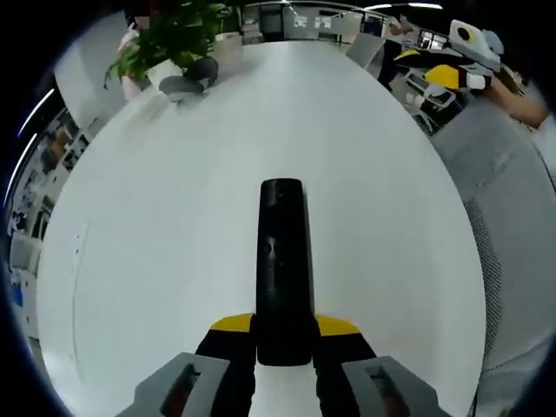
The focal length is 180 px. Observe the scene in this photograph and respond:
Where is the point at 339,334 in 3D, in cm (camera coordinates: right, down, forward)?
(2.6, 5.7, 7.9)

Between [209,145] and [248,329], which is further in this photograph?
[209,145]

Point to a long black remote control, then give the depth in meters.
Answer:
[282,261], 0.118 meters

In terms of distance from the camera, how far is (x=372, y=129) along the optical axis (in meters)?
0.22

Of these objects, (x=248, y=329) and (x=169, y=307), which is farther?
(x=169, y=307)

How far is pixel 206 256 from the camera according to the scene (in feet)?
0.49

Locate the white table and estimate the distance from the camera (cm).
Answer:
(173, 261), 14.7 cm

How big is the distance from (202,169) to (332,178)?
0.15 meters

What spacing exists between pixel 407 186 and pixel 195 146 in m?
0.28

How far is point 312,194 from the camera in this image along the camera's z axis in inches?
6.79

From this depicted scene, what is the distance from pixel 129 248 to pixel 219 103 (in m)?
0.29

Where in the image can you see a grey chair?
(512, 226)

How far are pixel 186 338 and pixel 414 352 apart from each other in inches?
7.68

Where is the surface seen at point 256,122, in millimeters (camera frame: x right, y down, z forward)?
(-45, -147, 236)

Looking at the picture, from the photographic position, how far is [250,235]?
15.6 centimetres

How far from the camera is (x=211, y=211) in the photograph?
16.9 cm

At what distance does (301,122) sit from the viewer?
0.23m

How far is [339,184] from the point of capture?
0.580ft

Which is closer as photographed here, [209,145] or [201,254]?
[201,254]

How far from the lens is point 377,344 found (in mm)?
108
